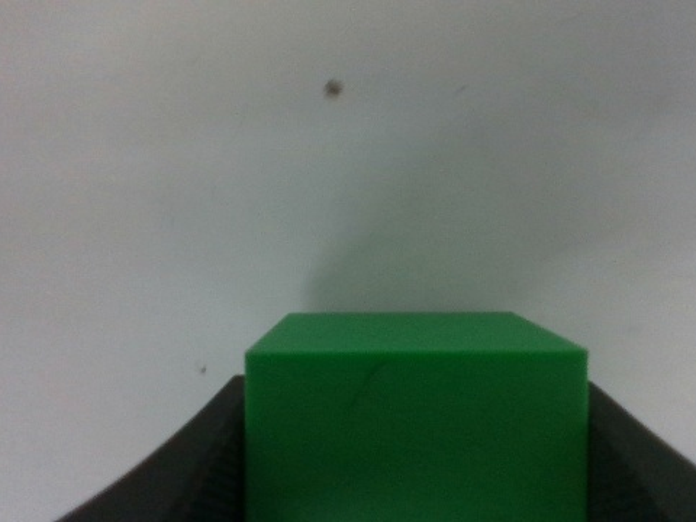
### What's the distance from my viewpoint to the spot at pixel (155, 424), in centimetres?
16.4

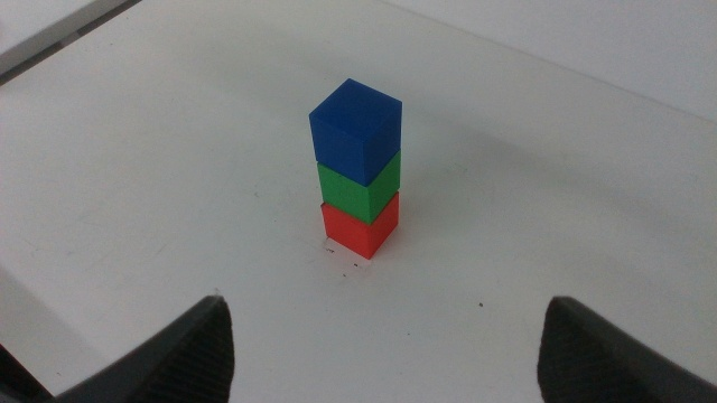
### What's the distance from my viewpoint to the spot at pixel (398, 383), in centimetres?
40.4

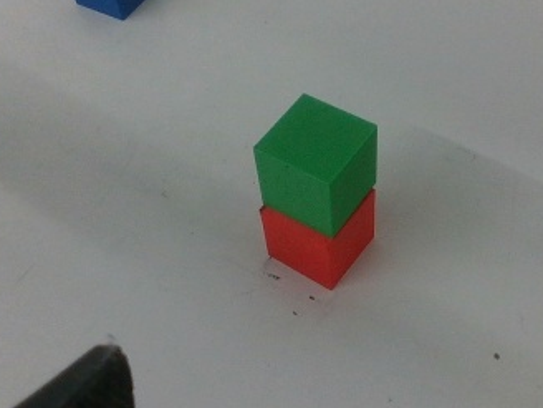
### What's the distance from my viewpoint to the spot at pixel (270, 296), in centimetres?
47.4

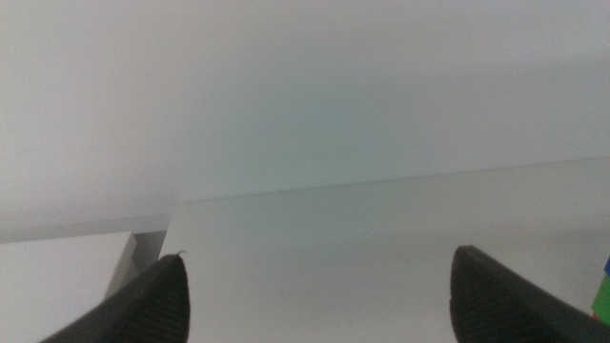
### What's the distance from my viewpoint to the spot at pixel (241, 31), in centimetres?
55.4

